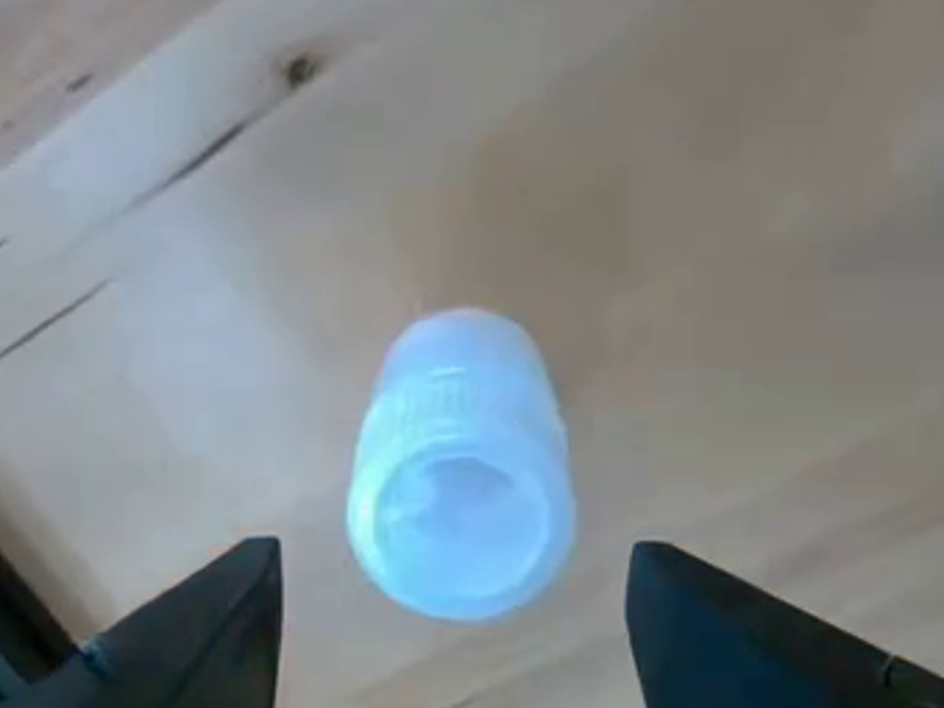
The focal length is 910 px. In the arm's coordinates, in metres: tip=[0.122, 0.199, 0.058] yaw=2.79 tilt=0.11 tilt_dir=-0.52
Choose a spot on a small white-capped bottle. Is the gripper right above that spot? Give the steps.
Small white-capped bottle: pixel (458, 464)
Going straight down, the gripper lands at: (475, 542)
Gap right in the picture ≈ -0.003 m
Gap up in the picture ≈ 0.008 m
Picture right, in the arm's axes = (cos(yaw), sin(yaw)) = (cos(2.79), sin(2.79)) = (-0.939, 0.344)
Picture up, in the arm's axes = (-sin(yaw), cos(yaw)) = (-0.344, -0.939)
Move = gap right × picture right + gap up × picture up = -0.003 × (-0.939, 0.344) + 0.008 × (-0.344, -0.939) = (0.000, -0.009) m
Target = tip + move = (0.122, 0.199) + (0.000, -0.009) = (0.122, 0.190) m
Distance to move = √(0.000² + (-0.009)²) = 0.009 m
Lined up (within 0.02 m)? 0.009 < 0.02, so yes
